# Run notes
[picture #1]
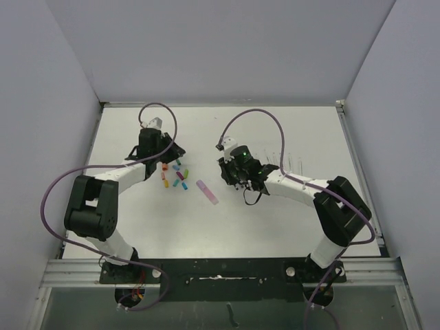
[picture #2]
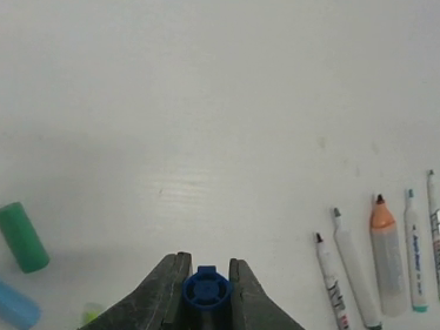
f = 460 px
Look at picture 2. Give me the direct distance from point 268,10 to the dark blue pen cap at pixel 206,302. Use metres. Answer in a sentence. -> The real-world distance between point 268,10 and the dark blue pen cap at pixel 206,302 is approximately 0.242 m.
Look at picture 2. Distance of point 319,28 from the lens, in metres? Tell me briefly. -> Point 319,28 is at a depth of 0.343 m.
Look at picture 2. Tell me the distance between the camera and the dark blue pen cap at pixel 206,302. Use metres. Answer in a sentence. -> The camera is separated from the dark blue pen cap at pixel 206,302 by 0.115 m.
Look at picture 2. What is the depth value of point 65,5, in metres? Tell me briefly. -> The distance from the camera to point 65,5 is 0.228 m.
